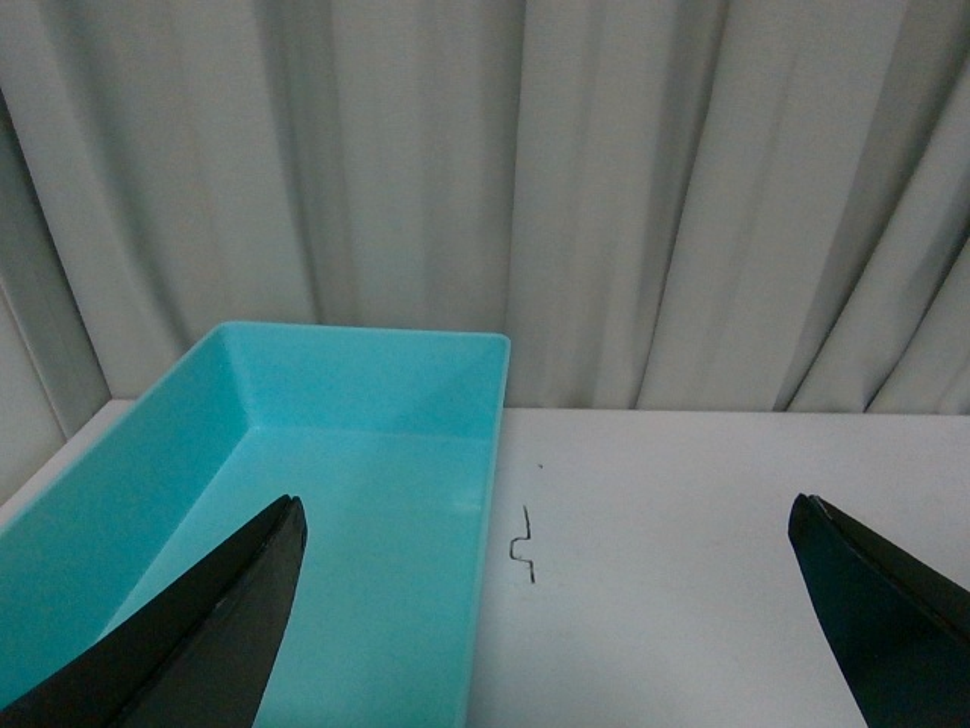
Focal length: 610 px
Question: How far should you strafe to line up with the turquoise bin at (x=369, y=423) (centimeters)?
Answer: left by 10.9 cm

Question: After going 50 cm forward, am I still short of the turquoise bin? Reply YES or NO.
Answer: NO

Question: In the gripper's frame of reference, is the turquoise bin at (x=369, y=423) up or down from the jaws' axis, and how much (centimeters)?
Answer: down by 23.3 cm

